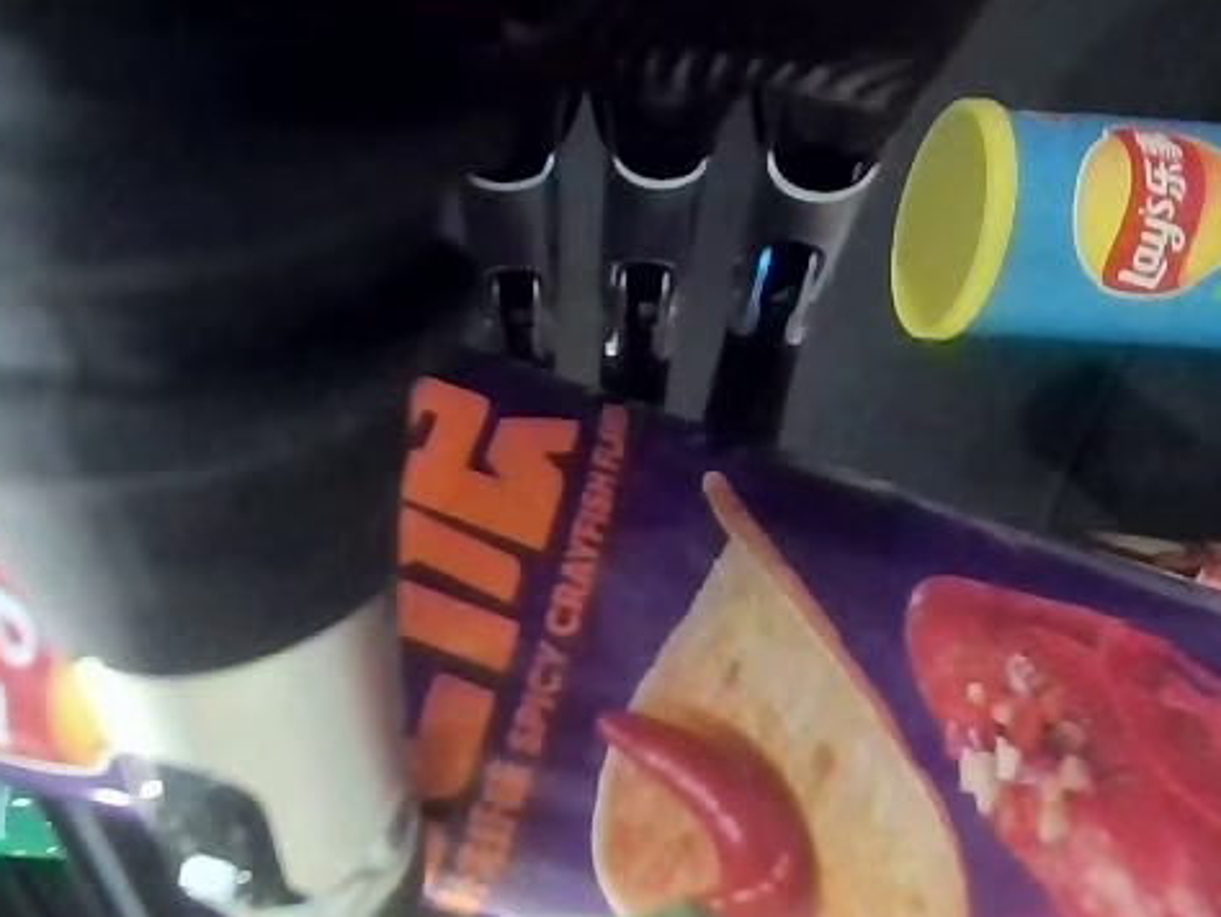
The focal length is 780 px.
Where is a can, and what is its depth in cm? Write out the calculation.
Position in the image: (1126, 230)
Edge pixels: (1126, 341), (1135, 120)
Span in pixels = √((1135 − 1126)² + (341 − 120)²) = 221 px
Physical span ≈ 6.7 cm
Depth = focal length × physical span / span in pixels = 780 × 6.7 / 221 = 23.6 cm
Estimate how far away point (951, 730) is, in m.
0.089
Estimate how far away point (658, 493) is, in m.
0.096
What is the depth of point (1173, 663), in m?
0.092
